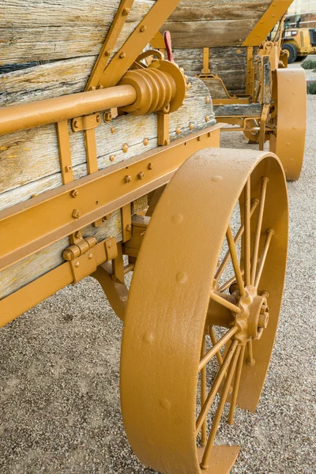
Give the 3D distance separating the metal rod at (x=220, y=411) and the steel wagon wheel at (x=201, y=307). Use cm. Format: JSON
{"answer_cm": 58}
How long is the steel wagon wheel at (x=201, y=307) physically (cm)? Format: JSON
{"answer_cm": 101}
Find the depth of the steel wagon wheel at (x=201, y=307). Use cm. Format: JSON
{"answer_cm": 205}
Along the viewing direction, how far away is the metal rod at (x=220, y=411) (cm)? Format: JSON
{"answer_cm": 246}
